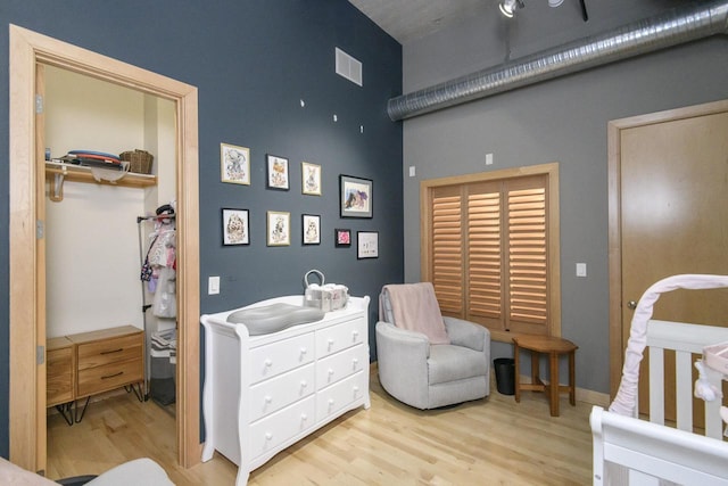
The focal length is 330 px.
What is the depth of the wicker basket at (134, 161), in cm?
295.3
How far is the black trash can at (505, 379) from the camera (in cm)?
299.4
